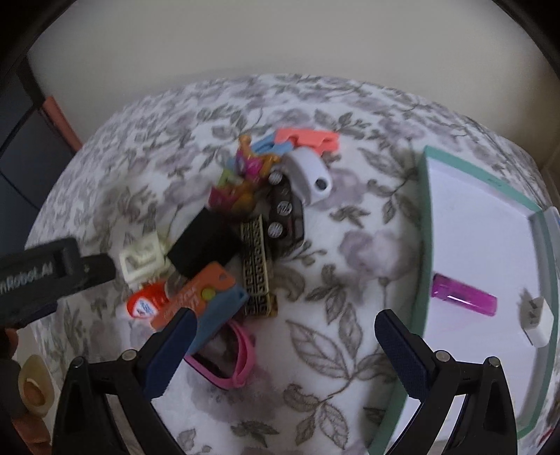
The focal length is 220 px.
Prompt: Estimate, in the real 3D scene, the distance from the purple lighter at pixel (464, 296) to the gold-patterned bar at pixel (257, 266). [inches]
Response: Approximately 6.7 inches.

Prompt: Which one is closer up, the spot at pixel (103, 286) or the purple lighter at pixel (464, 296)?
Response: The purple lighter at pixel (464, 296).

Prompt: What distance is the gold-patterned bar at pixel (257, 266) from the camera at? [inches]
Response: Approximately 6.1 inches.

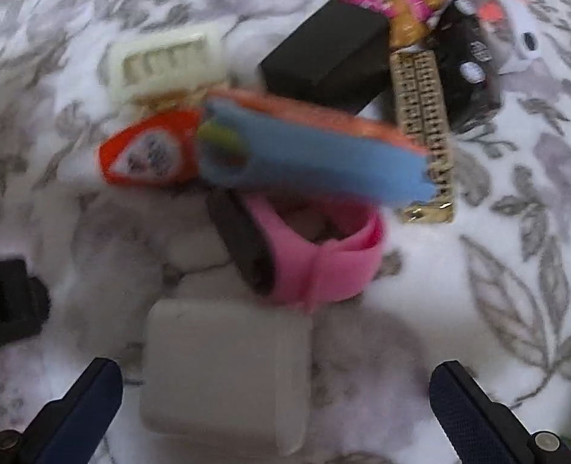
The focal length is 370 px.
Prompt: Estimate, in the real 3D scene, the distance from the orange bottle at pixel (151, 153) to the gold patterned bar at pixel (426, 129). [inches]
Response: Approximately 4.1 inches.

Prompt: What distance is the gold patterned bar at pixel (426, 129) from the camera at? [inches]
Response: Approximately 5.3 inches.

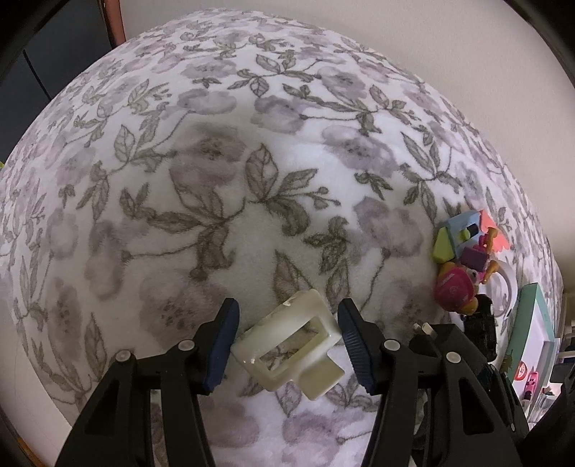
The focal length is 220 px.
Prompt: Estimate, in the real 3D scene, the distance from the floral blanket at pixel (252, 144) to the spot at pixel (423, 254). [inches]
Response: Approximately 6.7 inches.

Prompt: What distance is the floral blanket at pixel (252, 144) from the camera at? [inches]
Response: Approximately 6.5 inches.

